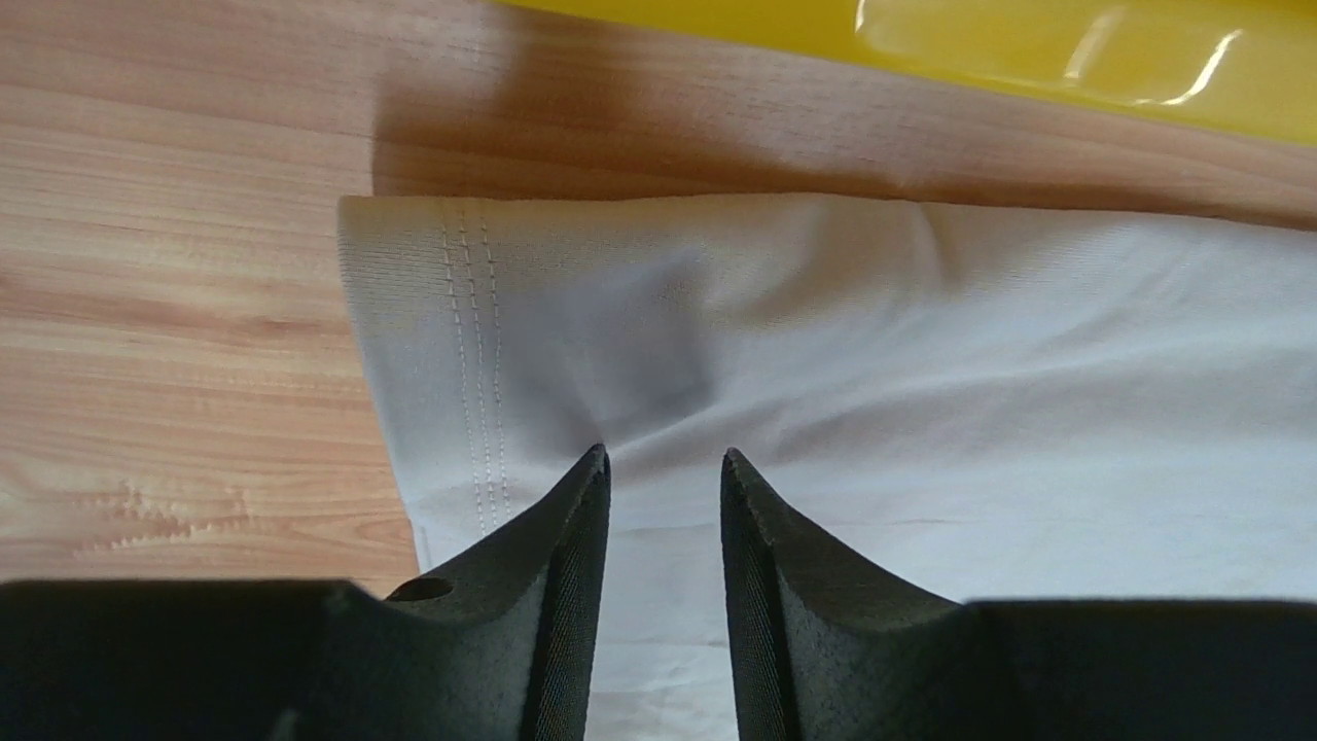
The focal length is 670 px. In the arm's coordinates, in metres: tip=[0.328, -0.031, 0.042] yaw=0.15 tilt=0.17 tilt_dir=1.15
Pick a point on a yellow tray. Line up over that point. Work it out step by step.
Yellow tray: pixel (1205, 63)
Where the gripper would land: (656, 390)
Offset right in the picture ≈ 0.106 m
Offset up in the picture ≈ 0.074 m
Picture right, in the arm's axes = (cos(yaw), sin(yaw)) = (cos(0.15), sin(0.15)) = (0.989, 0.149)
Picture up, in the arm's axes = (-sin(yaw), cos(yaw)) = (-0.149, 0.989)
Move = offset right × picture right + offset up × picture up = 0.106 × (0.989, 0.149) + 0.074 × (-0.149, 0.989) = (0.094, 0.089) m
Target = tip + move = (0.328, -0.031) + (0.094, 0.089) = (0.422, 0.058) m
Length of the move = √(0.094² + 0.089²) = 0.129 m
Lined up to begin with (within 0.02 m)? 0.129 ≥ 0.02, so no
